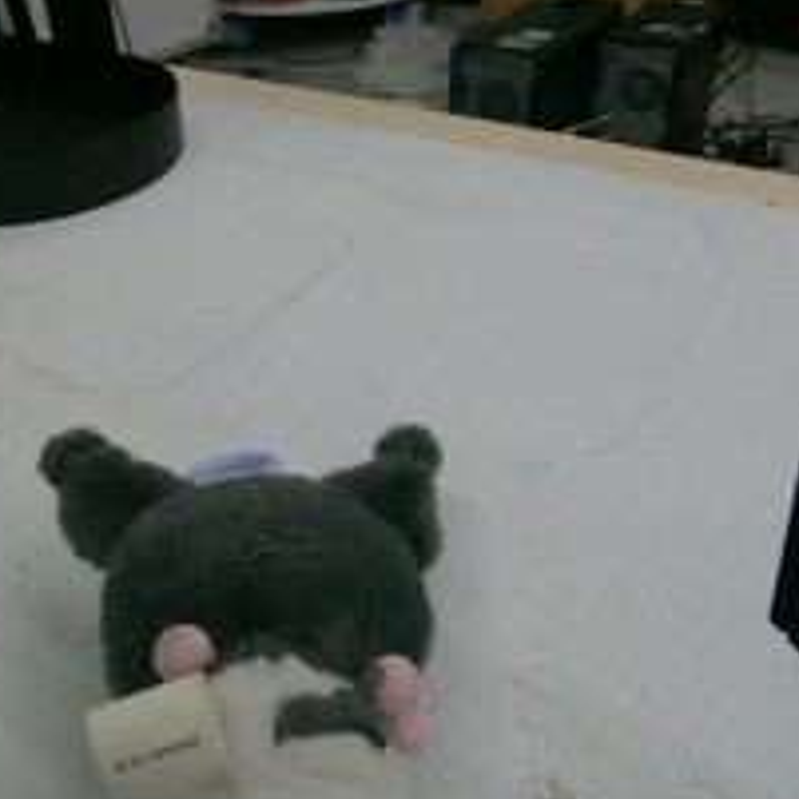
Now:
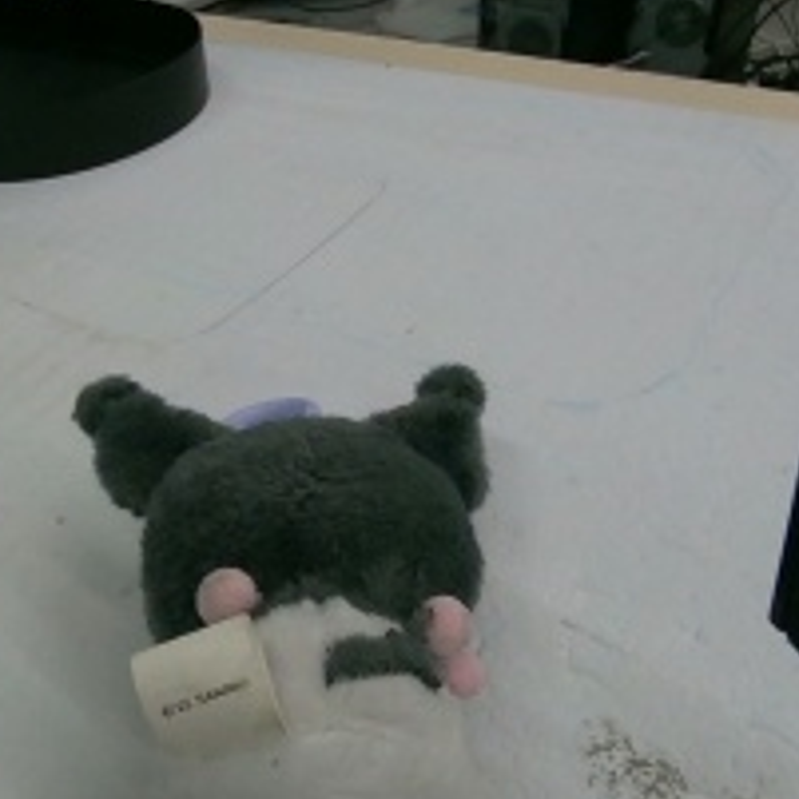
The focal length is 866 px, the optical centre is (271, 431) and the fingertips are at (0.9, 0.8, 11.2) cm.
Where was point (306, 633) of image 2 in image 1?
[258, 690]
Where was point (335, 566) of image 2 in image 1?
[289, 624]
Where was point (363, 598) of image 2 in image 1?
[316, 657]
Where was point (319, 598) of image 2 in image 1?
[273, 656]
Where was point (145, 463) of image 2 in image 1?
[107, 516]
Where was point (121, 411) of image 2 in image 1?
[85, 464]
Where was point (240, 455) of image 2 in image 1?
[200, 513]
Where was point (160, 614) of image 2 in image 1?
[118, 668]
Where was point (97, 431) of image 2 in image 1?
[61, 483]
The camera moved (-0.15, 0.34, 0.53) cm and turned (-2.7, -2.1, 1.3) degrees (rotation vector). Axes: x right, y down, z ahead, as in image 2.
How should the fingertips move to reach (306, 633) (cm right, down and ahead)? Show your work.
Same point in image 1: (258, 690)
Lens distortion: small
Without the rotation = (258, 690) rotated by (2.7, 2.1, -1.3) degrees = (295, 646)
Disparity in y = 646 - 633 = 13 px
Pixels from centre = 646 - 431 = 215 px
Depth = (focal length × move down - pixels from centre × move ahead) / disparity = (866 × 0.34 - 215 × 0.53) / 13 = (294.44 - 113.95) / 13 = 180.49 / 13 = 13.9 cm
Right of the camera = (x - centre x) × depth / focal length = (306 - 271) × 13.9 / 866 = 0.6 cm
Down from the camera = (y - centre y) × depth / focal length = (633 - 431) × 13.9 / 866 = 3.2 cm
Offset = (right, down, depth) - fingertips = (0.6, 3.2, 13.9) - (0.9, 0.8, 11.2) = (-0.3, 2.4, 2.7) cm
If I closed now, would that point be between the fingertips? no
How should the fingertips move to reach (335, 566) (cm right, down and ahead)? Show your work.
Same point in image 1: (289, 624)
Lens distortion: small
Without the rotation = (289, 624) rotated by (2.7, 2.1, -1.3) degrees = (324, 581)
Disparity in y = 581 - 566 = 15 px
Pixels from centre = 581 - 431 = 150 px
Depth = (focal length × move down - pixels from centre × move ahead) / disparity = (866 × 0.34 - 150 × 0.53) / 15 = (294.44 - 79.5) / 15 = 214.94 / 15 = 14.3 cm
Right of the camera = (x - centre x) × depth / focal length = (335 - 271) × 14.3 / 866 = 1.1 cm
Down from the camera = (y - centre y) × depth / focal length = (566 - 431) × 14.3 / 866 = 2.2 cm
Offset = (right, down, depth) - fingertips = (1.1, 2.2, 14.3) - (0.9, 0.8, 11.2) = (0.2, 1.4, 3.1) cm
If I closed now, would that point be between the fingertips? no
